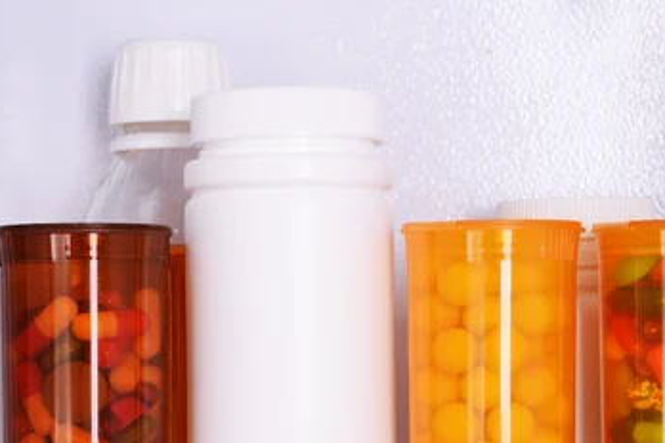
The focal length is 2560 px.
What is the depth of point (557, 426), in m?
0.65
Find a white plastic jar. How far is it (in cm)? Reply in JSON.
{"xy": [289, 302], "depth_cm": 64.4}
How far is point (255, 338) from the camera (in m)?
0.65
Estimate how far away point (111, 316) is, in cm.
64.2
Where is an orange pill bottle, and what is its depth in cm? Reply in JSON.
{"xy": [492, 369], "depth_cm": 63.9}
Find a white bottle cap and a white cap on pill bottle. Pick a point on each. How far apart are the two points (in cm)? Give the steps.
White bottle cap: pixel (287, 113), depth: about 63.8 cm
White cap on pill bottle: pixel (163, 81), depth: about 68.1 cm
Offset in the image plane: about 3.5 cm
Depth offset = 68.1 - 63.8 = 4.3 cm
Total distance = sqrt(offset in the image plane^2 + depth offset^2) = sqrt(3.5^2 + 4.3^2) = 5.5 cm
